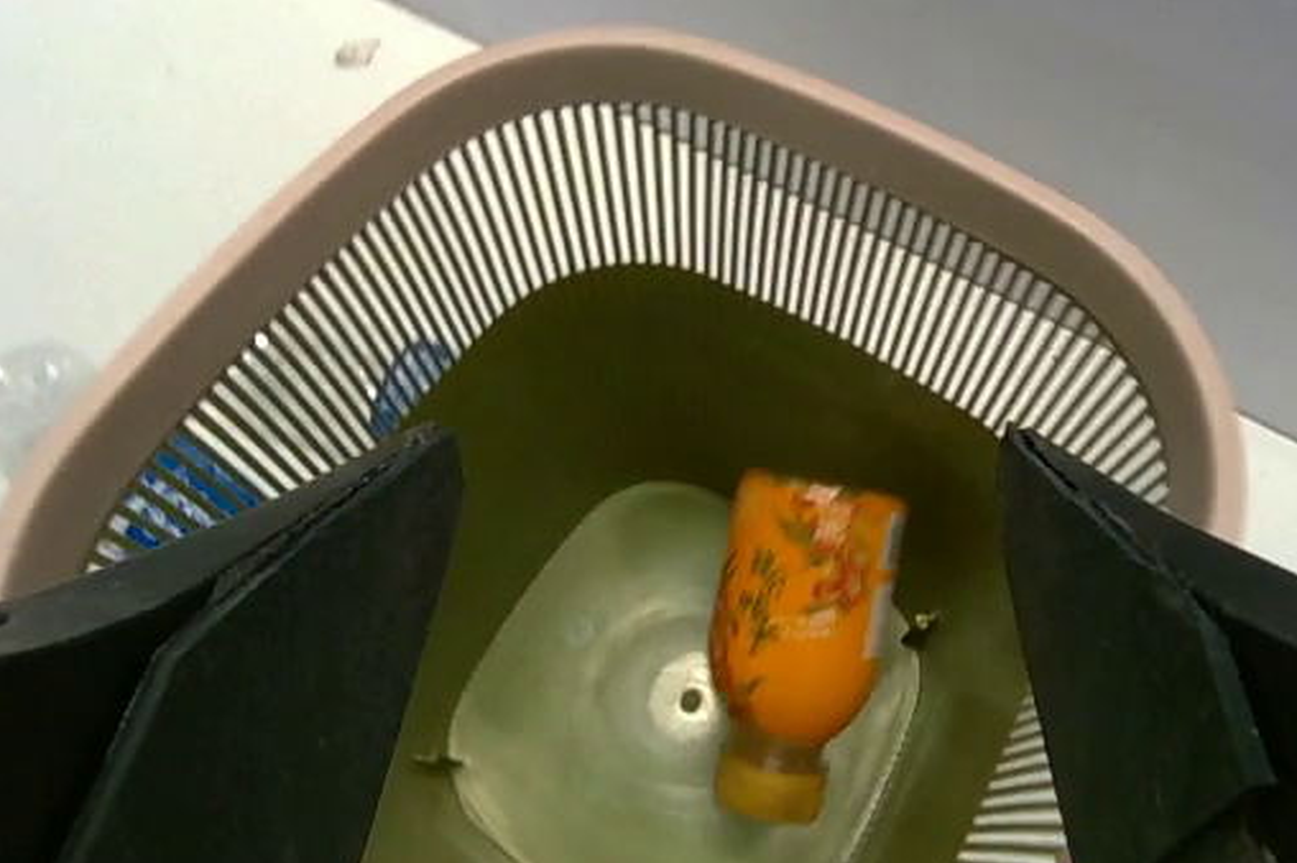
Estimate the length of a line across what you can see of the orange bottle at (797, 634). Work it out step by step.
Actual span ≈ 13.0 cm
Edge pixels: (764, 820), (825, 486)
Apparent span = √((825 - 764)² + (820 - 486)²) = 340 px
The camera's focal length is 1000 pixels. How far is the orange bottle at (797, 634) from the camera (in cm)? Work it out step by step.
Depth = focal length · actual span / apparent span = 1000 · 13.0 / 340 = 38.2 cm
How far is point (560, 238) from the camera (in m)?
0.353
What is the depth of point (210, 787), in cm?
8.4
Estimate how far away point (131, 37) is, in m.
0.683
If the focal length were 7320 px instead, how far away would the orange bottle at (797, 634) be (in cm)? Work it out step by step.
Depth = focal length · actual span / apparent span = 7320 · 13.0 / 340 = 279.9 cm
